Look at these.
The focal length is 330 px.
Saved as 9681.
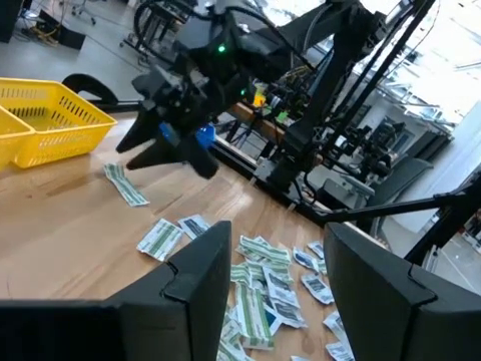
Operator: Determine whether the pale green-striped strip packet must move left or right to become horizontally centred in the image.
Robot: right
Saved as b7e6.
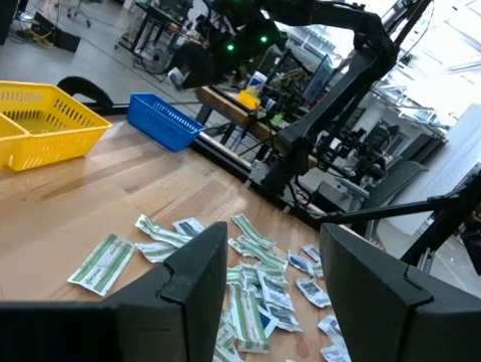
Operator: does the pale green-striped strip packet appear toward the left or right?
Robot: left
